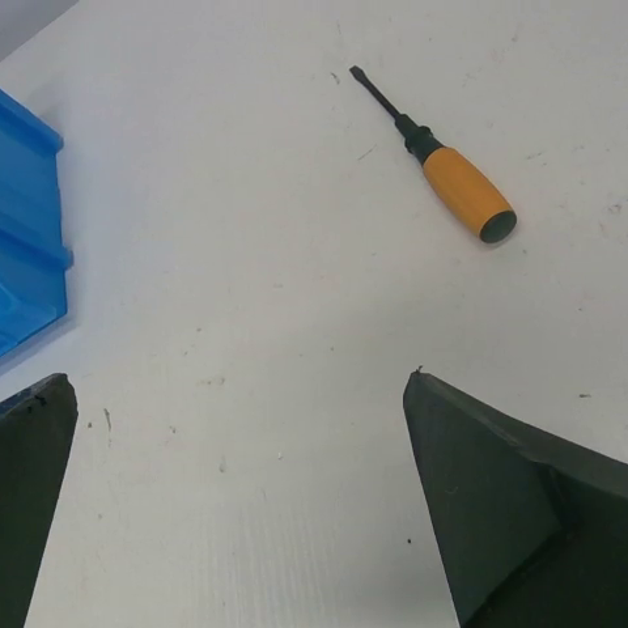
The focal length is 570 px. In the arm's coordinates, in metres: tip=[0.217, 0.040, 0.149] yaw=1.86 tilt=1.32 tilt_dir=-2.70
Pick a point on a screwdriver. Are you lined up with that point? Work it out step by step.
Screwdriver: at (463, 189)
Where the gripper would land if lowered vertically: (402, 458)
Error right in the picture ≈ 0.048 m
Error up in the picture ≈ 0.117 m
Picture right, in the arm's axes = (cos(yaw), sin(yaw)) = (cos(1.86), sin(1.86)) = (-0.285, 0.958)
Picture up, in the arm's axes = (-sin(yaw), cos(yaw)) = (-0.958, -0.285)
Move = error right × picture right + error up × picture up = 0.048 × (-0.285, 0.958) + 0.117 × (-0.958, -0.285) = (-0.126, 0.013) m
Target = tip + move = (0.217, 0.040) + (-0.126, 0.013) = (0.091, 0.053) m
Length of the move = √((-0.126)² + 0.013²) = 0.127 m
Lined up (within 0.02 m)? 0.127 ≥ 0.02, so no
